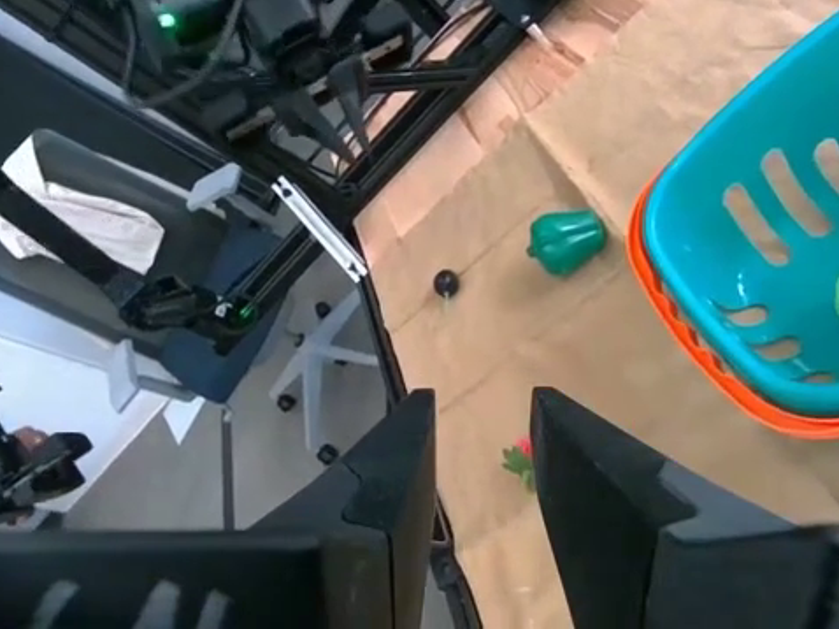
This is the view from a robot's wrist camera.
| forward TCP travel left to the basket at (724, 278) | 23.3 centimetres |
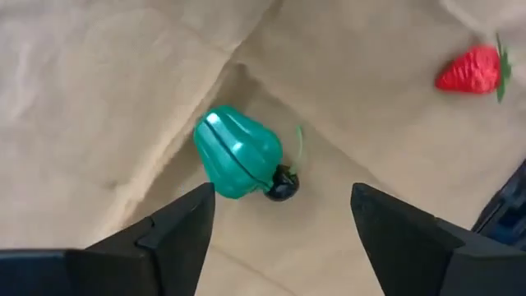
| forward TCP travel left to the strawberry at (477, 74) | 7.7 centimetres |
